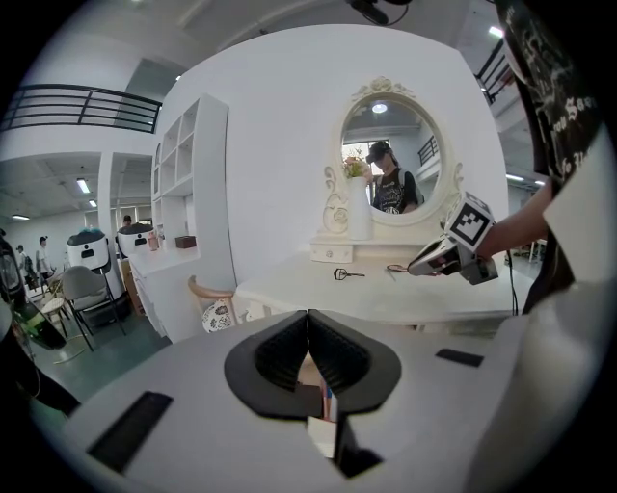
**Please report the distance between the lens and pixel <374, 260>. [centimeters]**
56 cm or so.

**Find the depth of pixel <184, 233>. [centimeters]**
122 cm.

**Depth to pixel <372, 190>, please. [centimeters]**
Roughly 59 cm from the viewpoint.

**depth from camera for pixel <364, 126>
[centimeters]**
55 cm.

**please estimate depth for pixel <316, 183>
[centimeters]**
I'd say 67 cm.

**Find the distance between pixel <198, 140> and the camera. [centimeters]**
Its depth is about 67 cm.

